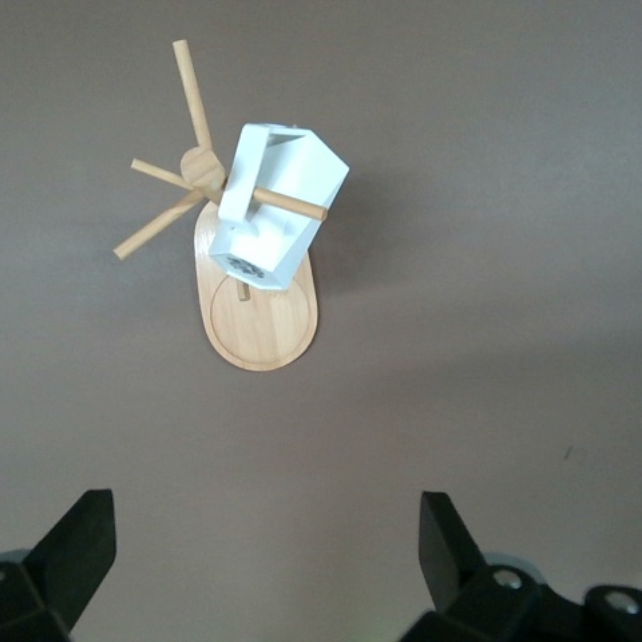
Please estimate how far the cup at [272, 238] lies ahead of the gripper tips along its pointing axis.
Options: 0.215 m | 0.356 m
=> 0.215 m
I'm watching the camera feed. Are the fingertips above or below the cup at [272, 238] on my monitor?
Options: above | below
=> below
